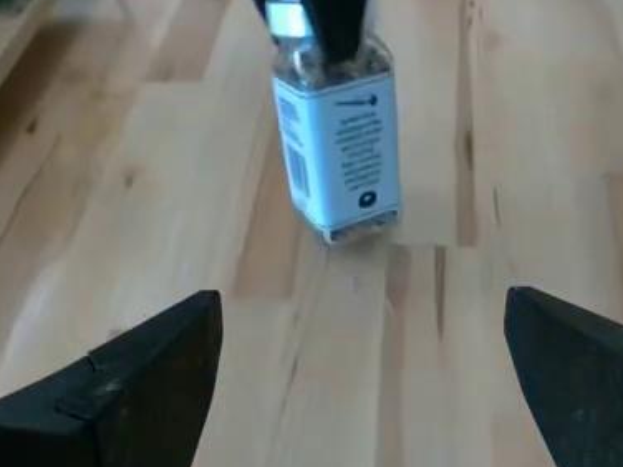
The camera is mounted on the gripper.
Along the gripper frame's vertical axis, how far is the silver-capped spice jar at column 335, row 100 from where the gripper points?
up 1.1 inches
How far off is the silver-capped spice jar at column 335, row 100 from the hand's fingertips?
approx 4.8 inches
